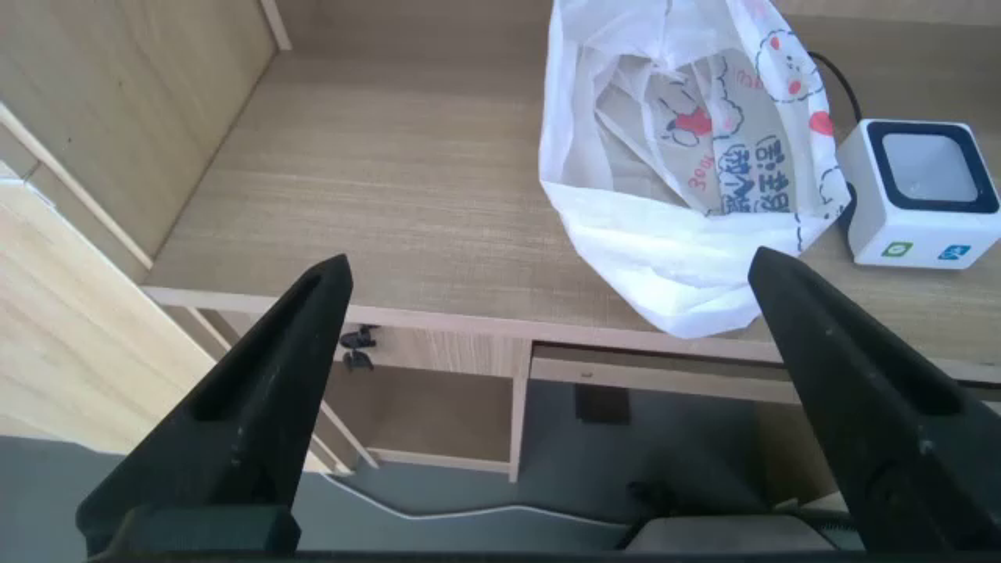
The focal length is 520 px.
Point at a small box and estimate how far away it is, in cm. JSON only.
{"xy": [923, 221], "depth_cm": 39.7}
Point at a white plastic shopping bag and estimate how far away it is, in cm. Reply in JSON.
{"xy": [690, 172], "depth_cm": 49.2}
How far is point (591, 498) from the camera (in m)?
1.014
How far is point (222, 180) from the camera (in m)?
0.478
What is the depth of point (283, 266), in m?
0.425
